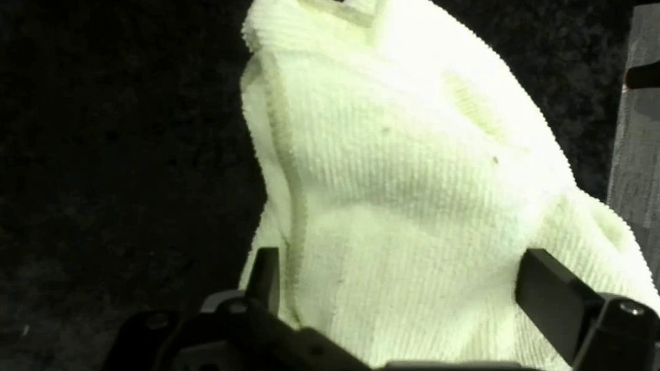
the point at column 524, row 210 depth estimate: 14.9 centimetres.
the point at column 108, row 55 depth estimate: 17.8 centimetres.
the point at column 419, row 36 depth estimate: 16.5 centimetres.
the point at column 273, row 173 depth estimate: 15.1 centimetres.
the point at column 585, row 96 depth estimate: 23.6 centimetres.
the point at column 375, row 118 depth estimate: 13.9 centimetres.
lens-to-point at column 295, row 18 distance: 15.0 centimetres.
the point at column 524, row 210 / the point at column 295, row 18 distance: 9.9 centimetres.
